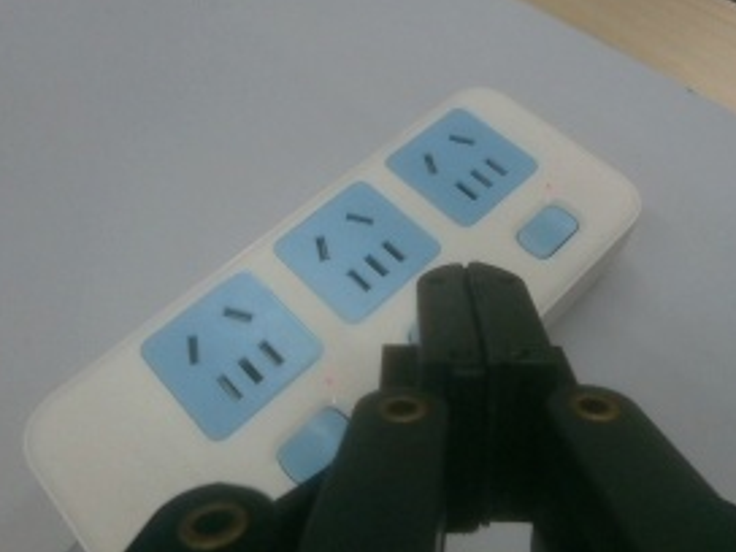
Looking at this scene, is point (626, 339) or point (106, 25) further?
point (106, 25)

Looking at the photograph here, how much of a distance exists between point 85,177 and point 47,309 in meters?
0.052

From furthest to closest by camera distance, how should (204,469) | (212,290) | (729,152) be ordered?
(729,152) → (212,290) → (204,469)

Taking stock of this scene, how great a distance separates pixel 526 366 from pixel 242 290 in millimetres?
94

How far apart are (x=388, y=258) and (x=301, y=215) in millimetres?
29

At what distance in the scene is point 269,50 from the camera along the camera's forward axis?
0.243 m

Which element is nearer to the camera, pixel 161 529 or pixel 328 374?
pixel 161 529

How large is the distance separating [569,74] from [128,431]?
202 millimetres

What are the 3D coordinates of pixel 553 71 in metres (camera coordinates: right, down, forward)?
(0.075, -0.083, 0.232)

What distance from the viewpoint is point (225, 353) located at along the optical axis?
14.8 cm

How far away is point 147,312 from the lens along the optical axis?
0.187 metres

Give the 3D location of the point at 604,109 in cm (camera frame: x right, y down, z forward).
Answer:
(9.2, -6.5, 22.1)

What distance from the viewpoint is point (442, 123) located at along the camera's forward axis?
18.2 centimetres

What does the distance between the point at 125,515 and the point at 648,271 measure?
0.536ft

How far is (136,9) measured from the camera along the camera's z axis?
0.843 ft

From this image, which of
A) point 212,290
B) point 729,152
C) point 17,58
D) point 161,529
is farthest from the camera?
point 17,58

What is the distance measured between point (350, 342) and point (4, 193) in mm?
145

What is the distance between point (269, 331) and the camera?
15.0 centimetres

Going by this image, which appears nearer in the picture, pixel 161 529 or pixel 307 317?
pixel 161 529

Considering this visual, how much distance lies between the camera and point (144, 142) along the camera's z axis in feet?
0.725

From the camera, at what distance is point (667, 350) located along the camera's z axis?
0.567 feet

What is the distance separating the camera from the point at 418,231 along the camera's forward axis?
0.535 ft

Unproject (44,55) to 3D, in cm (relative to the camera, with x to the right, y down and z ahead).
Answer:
(-13.0, -8.9, 24.5)
